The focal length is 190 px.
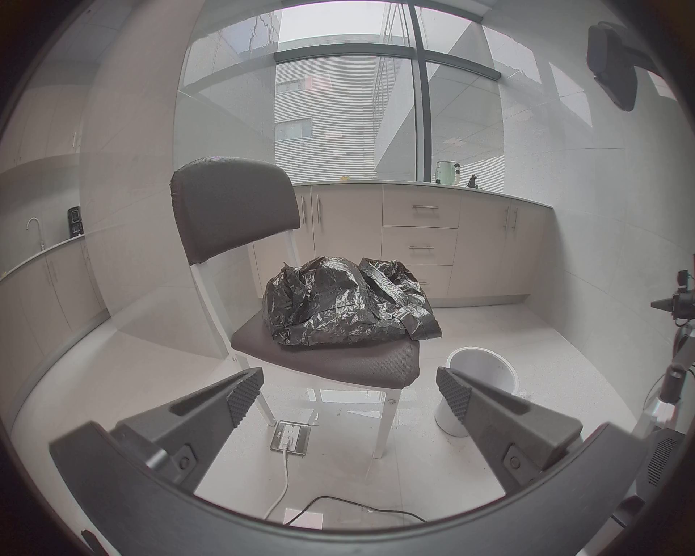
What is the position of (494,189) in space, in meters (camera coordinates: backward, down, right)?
(-1.307, -0.802, 1.326)

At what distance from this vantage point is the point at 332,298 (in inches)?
14.65

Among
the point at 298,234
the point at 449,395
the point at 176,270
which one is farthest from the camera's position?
the point at 298,234

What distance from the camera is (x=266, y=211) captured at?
1.423 feet

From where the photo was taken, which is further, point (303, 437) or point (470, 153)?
point (470, 153)

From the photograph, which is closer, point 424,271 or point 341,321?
point 341,321

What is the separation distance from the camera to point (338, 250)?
104.4cm

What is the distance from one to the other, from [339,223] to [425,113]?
1.120 meters

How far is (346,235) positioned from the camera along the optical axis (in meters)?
1.010

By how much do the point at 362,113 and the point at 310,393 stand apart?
1.870 metres

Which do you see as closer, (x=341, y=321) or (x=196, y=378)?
(x=341, y=321)

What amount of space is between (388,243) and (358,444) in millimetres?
929

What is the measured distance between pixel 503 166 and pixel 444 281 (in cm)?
130.9

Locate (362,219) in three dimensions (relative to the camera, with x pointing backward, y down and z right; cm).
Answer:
(-97.3, -31.3, 8.4)

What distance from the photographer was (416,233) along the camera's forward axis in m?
0.987

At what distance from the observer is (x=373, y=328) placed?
29.9cm

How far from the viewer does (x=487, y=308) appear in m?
1.176

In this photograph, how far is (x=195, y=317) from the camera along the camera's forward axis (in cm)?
68.9

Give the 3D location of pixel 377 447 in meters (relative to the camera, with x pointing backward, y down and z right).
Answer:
(-0.400, 0.462, 0.084)

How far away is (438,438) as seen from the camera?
0.463 meters

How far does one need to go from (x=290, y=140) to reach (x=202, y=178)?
4.732ft

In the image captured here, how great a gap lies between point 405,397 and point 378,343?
51.4 centimetres

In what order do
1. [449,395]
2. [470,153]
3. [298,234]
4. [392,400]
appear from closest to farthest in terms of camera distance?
[449,395] < [392,400] < [298,234] < [470,153]
